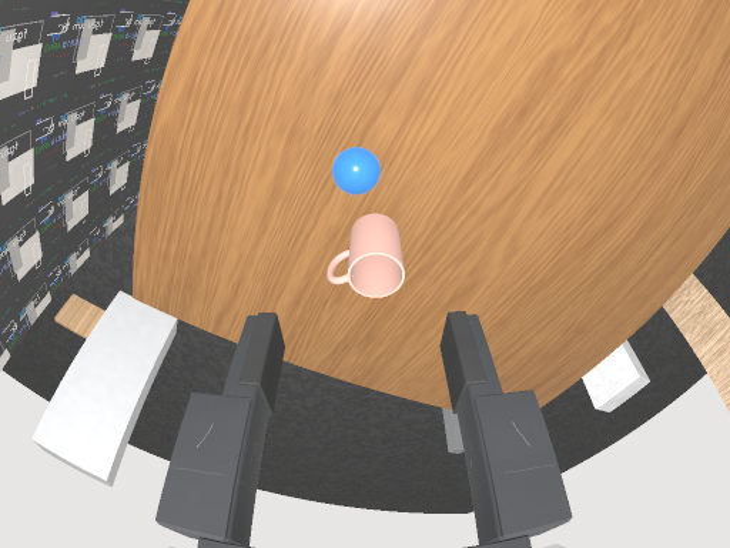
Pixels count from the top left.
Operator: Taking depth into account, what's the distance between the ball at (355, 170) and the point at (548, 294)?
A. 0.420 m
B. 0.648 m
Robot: A
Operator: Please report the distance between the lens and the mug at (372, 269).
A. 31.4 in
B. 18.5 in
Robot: B
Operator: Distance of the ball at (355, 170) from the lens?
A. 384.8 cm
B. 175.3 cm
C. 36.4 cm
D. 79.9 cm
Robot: C
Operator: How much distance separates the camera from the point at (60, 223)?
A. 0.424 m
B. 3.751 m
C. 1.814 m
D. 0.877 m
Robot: A
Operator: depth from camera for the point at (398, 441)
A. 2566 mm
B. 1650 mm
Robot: A
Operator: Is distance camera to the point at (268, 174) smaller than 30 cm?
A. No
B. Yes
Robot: A
